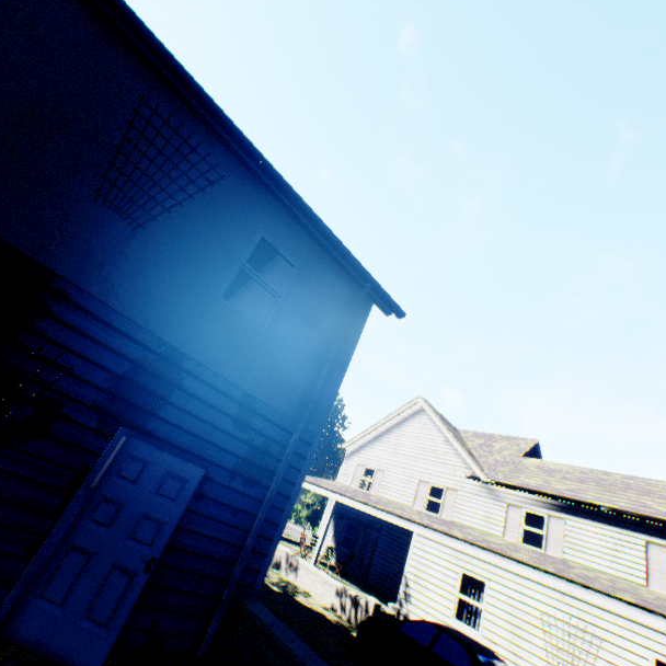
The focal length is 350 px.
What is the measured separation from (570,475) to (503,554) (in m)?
8.31

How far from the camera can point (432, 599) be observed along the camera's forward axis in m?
12.8

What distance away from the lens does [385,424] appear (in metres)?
25.1

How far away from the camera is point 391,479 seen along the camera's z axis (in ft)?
73.1

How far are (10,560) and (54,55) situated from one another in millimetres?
5955

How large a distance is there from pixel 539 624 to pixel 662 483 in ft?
34.2

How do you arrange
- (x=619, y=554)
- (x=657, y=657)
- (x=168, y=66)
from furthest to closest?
(x=619, y=554) → (x=657, y=657) → (x=168, y=66)

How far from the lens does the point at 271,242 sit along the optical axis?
20.7 ft

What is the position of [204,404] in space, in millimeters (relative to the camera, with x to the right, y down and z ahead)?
(-1949, 1080, 5269)

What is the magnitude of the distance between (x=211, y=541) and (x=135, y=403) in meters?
2.37

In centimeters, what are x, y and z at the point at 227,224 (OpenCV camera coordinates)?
(-176, -181, 575)

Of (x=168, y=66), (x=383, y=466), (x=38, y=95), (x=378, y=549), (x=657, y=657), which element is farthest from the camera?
(x=383, y=466)

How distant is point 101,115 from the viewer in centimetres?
460

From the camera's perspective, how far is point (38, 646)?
367 centimetres

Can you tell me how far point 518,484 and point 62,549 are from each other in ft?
61.5

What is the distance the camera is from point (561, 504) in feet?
52.7

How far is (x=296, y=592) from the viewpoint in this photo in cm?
1337

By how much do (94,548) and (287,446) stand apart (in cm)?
297

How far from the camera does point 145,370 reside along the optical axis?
4.75 metres

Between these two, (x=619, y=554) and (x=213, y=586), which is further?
(x=619, y=554)

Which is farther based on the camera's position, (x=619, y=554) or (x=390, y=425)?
(x=390, y=425)

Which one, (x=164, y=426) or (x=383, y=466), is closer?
(x=164, y=426)

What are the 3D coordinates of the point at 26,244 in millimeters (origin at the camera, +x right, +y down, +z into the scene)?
(-3563, -1027, 3987)
